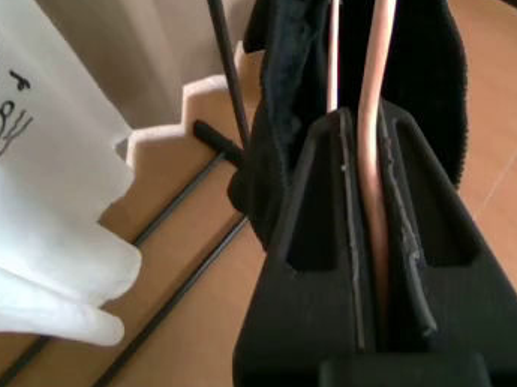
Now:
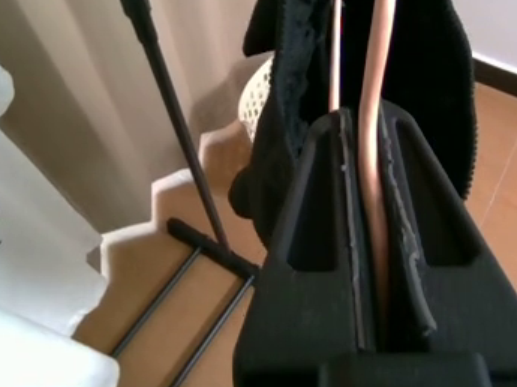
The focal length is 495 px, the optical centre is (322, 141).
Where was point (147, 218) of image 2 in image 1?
[177, 120]
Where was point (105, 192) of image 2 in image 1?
[136, 86]
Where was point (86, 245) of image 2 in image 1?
[116, 134]
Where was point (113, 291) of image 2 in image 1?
[138, 185]
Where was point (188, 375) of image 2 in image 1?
[205, 271]
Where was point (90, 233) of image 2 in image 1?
[121, 123]
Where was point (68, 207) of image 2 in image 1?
[99, 94]
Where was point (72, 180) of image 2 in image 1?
[104, 69]
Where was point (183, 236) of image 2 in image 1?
[209, 140]
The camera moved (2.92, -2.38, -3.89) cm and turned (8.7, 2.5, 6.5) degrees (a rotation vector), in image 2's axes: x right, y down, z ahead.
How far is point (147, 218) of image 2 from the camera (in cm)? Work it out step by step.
In image 1: (177, 120)
Lens distortion: small
Without the rotation = (177, 120) rotated by (-8.7, -2.5, -6.5) degrees = (155, 214)
Disparity in x = 155 - 147 = 8 px, too small to triangulate
Estimated depth ≈ 131.6 cm
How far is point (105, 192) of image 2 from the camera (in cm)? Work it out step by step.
In image 1: (136, 86)
Lens distortion: small
Without the rotation = (136, 86) rotated by (-8.7, -2.5, -6.5) degrees = (111, 184)
Disparity in y = 184 - 192 = -8 px, too small to triangulate
Estimated depth ≈ 114.2 cm
